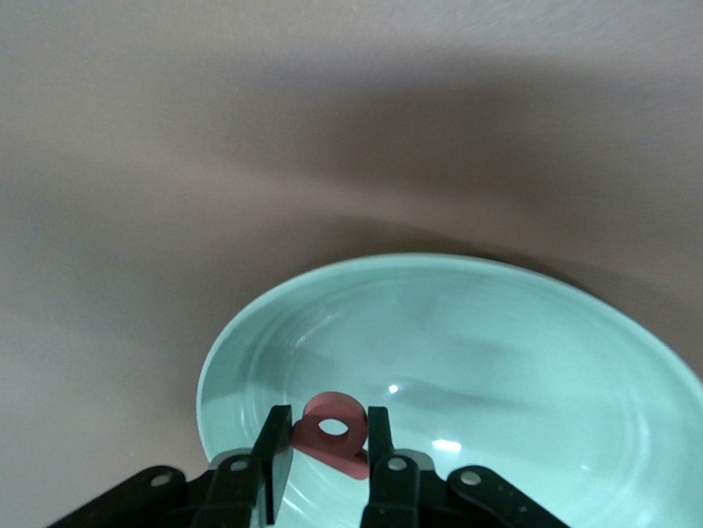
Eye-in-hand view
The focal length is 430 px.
- From the viewpoint of this shot, is the spot at (42, 371) under 37 centimeters away? (Y/N)
- Y.
- From the viewpoint of this shot, is the spot at (591, 96) under 6.1 centimeters away? (Y/N)
- N.
- From the viewpoint of this shot, is the spot at (245, 34) under 18 centimeters away? (Y/N)
- Y.
- From the viewpoint of this shot, is the spot at (654, 329) under 9.2 centimeters away? (Y/N)
- N.
- From the viewpoint of this shot, is the spot at (536, 312) under 10 centimeters away? (Y/N)
- N.
- From the viewpoint of this shot, is the spot at (314, 140) under 6.5 centimeters away? (Y/N)
- N.
- How far is the spot at (575, 142) from me, looking through this camera in centimetres?
- About 12.3 centimeters.
